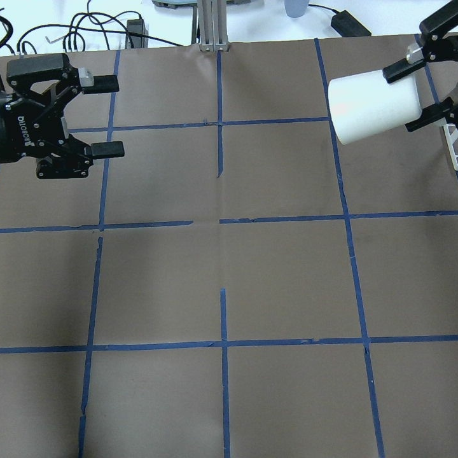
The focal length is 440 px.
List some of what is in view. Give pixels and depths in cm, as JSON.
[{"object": "black power adapter", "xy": [343, 21], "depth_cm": 116.3}, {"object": "aluminium frame post", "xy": [213, 14], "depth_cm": 97.1}, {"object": "blue cup on desk", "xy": [294, 8], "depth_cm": 117.9}]
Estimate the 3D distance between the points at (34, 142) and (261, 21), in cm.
92.6
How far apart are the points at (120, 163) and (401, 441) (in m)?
0.735
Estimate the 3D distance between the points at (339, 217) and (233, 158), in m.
0.252
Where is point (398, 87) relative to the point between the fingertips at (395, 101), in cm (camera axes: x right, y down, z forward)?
-0.8, -0.7, -2.5
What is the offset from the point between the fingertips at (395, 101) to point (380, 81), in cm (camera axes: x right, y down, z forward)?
-2.2, -1.6, -1.6
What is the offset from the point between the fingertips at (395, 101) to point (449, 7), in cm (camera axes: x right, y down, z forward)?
2.4, -7.0, -6.1
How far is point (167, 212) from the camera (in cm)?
90.3
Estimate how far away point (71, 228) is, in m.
0.900
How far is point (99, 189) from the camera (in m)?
0.934
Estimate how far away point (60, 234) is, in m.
0.896
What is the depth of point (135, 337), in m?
0.800
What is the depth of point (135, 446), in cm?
72.4
